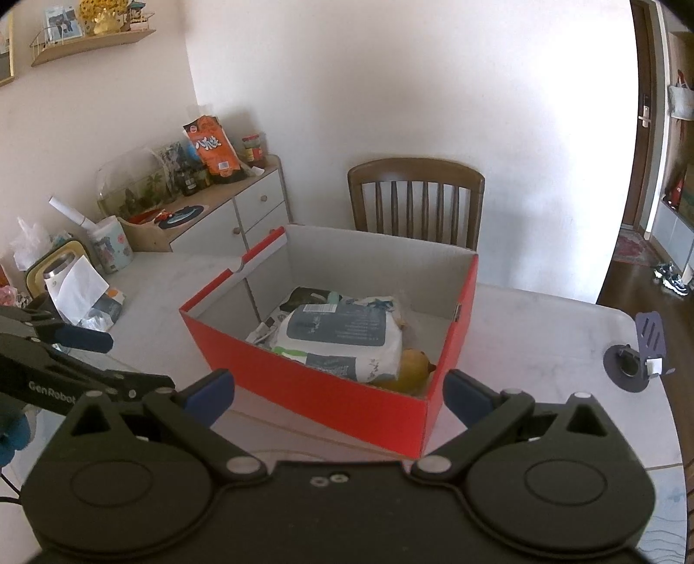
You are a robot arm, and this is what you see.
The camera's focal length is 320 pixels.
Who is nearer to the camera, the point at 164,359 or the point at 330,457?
The point at 330,457
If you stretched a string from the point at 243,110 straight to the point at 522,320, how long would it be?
About 46.0 inches
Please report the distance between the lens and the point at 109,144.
About 29.4 inches
